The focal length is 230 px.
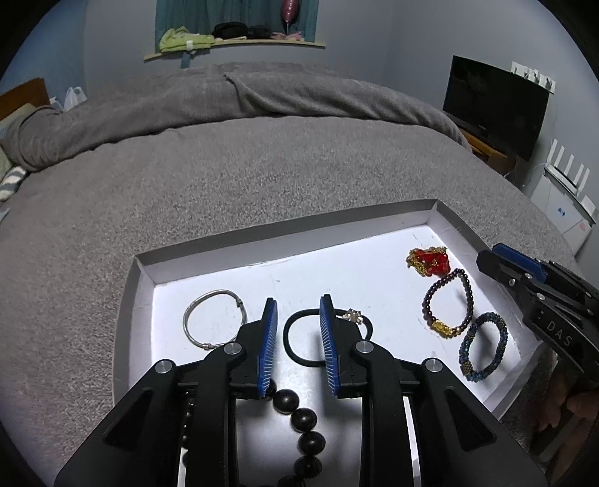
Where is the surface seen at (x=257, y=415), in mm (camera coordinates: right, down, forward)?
(-24, 96, 106)

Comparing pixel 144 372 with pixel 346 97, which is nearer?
pixel 144 372

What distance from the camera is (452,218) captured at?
7.93 inches

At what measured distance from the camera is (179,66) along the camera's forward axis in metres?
1.299

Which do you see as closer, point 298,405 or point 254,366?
point 254,366

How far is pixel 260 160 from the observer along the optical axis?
328mm

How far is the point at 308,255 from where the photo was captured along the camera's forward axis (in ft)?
0.640

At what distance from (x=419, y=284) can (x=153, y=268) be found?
21.8 cm

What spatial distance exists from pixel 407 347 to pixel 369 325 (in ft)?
0.109

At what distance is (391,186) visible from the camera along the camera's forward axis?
296mm

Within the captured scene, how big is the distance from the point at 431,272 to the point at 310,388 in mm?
141

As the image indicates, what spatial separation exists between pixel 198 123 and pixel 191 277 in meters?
0.494

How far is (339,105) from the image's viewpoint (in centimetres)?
53.8

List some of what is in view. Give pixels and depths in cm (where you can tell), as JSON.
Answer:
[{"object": "grey fuzzy bed blanket", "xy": [262, 169], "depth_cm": 30.6}, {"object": "chunky black round-bead bracelet", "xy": [303, 420]}]

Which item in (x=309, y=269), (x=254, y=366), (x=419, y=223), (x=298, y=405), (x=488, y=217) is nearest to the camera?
(x=254, y=366)

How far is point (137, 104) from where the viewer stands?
1.445 ft

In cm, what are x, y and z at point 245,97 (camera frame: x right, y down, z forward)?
(-13.7, -37.8, 48.4)

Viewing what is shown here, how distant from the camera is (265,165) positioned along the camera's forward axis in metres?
0.316
